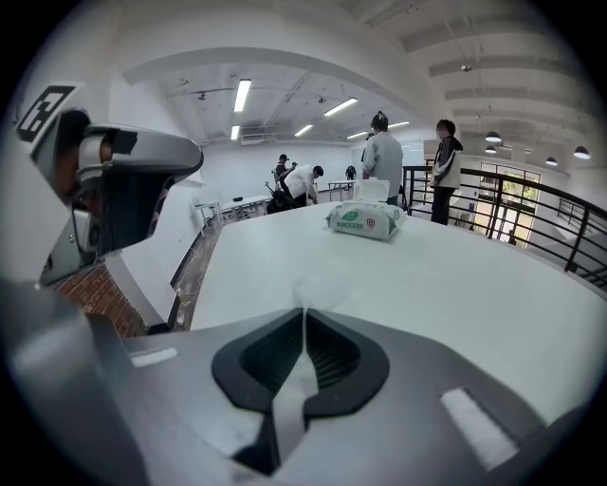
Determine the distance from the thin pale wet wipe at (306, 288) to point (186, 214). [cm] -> 357.2 centimetres
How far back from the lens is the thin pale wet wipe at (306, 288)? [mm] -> 194 millimetres
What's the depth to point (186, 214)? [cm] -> 253.7 centimetres
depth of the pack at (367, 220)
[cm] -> 29.1 centimetres
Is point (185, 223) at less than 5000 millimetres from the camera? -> Yep
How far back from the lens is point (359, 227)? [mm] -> 308 millimetres
